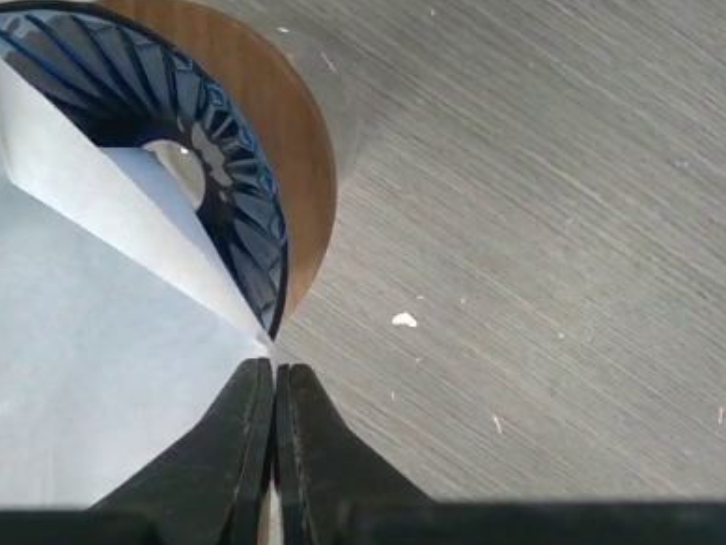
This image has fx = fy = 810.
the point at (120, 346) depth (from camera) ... 16.1 cm
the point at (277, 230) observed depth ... 15.4 cm
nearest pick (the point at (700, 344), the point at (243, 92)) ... the point at (243, 92)
